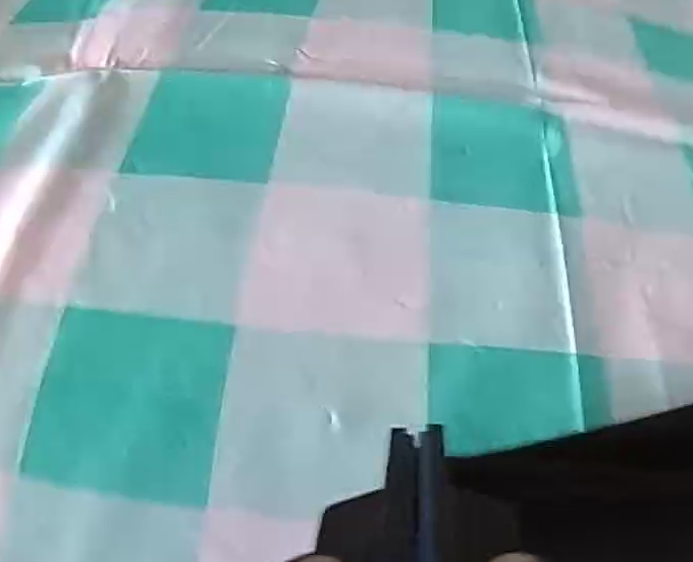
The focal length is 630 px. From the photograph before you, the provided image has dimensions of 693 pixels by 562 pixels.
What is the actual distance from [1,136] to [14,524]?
0.161 m

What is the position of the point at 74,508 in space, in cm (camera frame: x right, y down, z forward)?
(-7.6, 6.1, 15.4)

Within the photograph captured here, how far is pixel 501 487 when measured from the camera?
0.140 meters

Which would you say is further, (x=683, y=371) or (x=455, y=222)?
(x=455, y=222)

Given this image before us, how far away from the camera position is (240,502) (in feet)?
0.518

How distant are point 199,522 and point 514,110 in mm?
201

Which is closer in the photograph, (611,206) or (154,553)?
(154,553)

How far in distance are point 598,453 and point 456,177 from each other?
118mm

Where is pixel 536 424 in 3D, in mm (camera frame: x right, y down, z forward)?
(55, 42, 174)

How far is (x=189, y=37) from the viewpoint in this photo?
10.70 inches

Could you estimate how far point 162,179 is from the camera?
0.220 meters

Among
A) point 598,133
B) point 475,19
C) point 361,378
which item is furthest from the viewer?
point 475,19

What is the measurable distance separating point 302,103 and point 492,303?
11.4cm

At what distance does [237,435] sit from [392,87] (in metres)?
0.160

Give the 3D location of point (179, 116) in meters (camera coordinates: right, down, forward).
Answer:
(-0.067, -0.065, 0.240)

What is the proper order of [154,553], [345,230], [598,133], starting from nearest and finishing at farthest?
1. [154,553]
2. [345,230]
3. [598,133]

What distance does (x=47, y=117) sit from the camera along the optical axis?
0.239 m

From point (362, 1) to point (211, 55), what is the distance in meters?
0.085

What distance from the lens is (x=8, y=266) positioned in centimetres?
19.6

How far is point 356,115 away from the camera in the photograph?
0.244 metres

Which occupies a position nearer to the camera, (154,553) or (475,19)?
(154,553)

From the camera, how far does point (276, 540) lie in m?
0.153

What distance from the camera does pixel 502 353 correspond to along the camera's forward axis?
187mm
